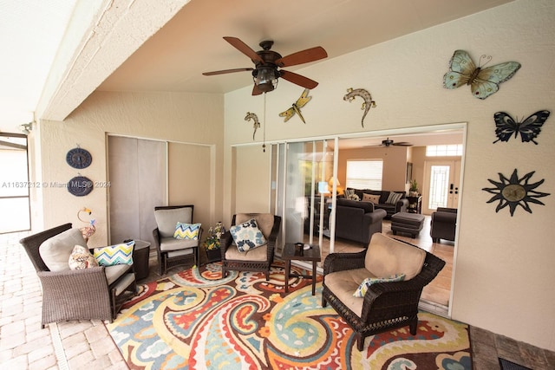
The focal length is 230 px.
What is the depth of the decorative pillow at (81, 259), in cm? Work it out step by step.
Edges: (68, 263), (98, 263)
True size ≈ 31.3 cm
Apparent size = 98 − 68 = 30 px
Distance from the camera = focal length × true size ÷ apparent size = 230 × 31.3 ÷ 30 = 240.0 cm
